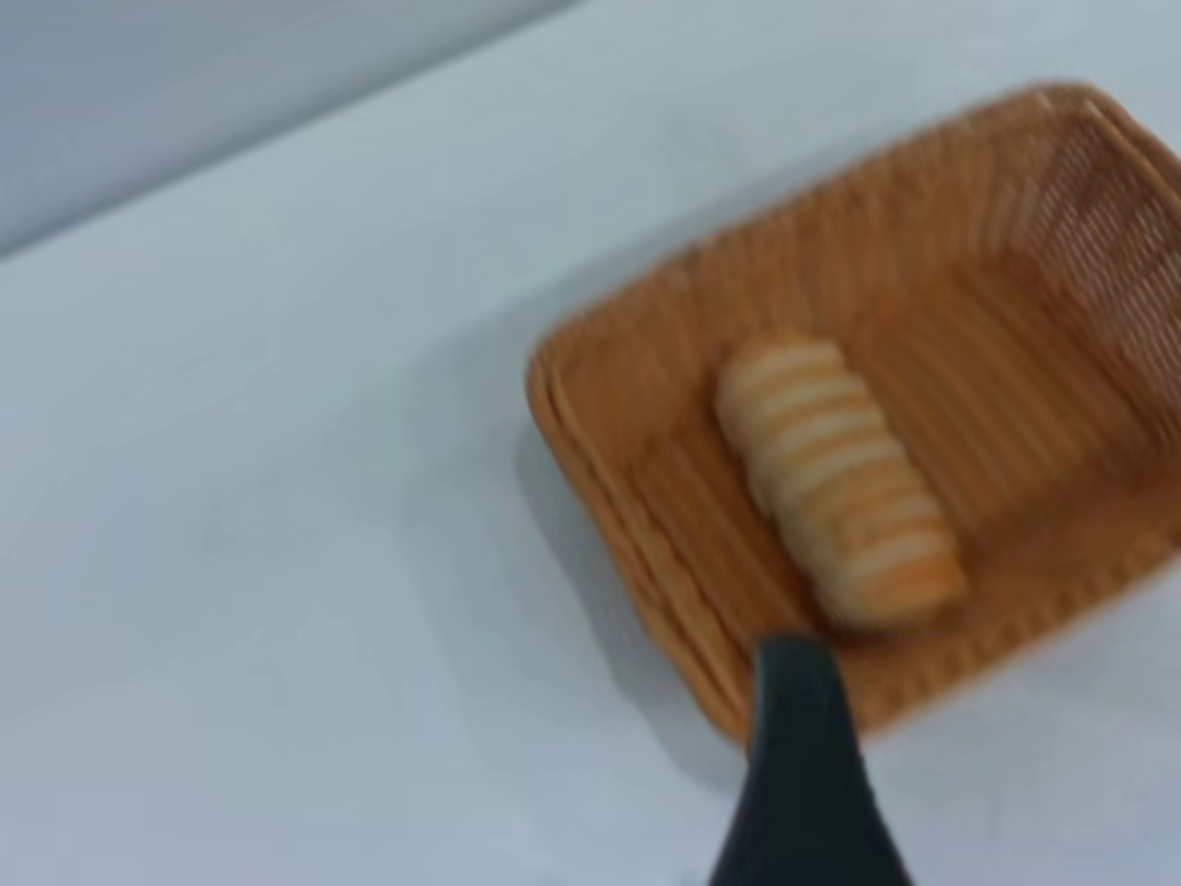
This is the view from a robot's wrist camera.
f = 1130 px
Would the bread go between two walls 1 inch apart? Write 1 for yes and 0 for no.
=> 0
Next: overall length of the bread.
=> about 5.5 inches
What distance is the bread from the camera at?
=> about 18.2 inches
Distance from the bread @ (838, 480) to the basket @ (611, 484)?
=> about 4.0 inches
